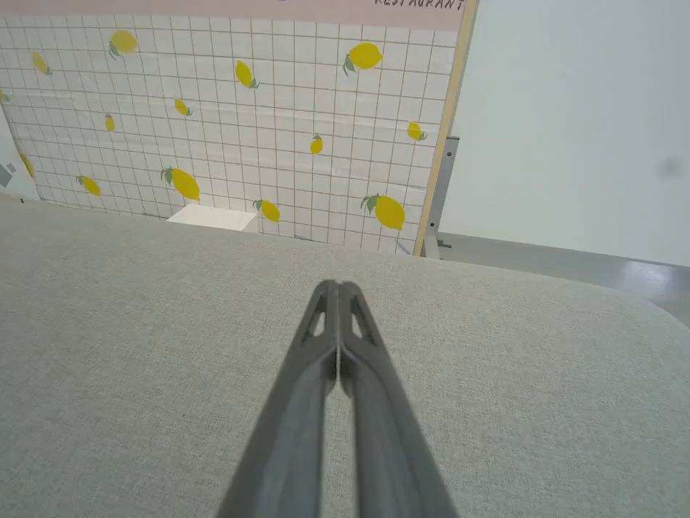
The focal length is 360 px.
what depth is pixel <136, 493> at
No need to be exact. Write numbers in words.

one hundred ninety-eight millimetres

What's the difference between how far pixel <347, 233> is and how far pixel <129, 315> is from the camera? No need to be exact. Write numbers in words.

six hundred seventy-four millimetres

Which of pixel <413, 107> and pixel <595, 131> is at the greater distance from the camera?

pixel <595, 131>

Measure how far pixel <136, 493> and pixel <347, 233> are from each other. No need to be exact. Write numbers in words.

eight hundred twenty-three millimetres

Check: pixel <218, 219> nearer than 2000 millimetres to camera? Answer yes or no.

yes

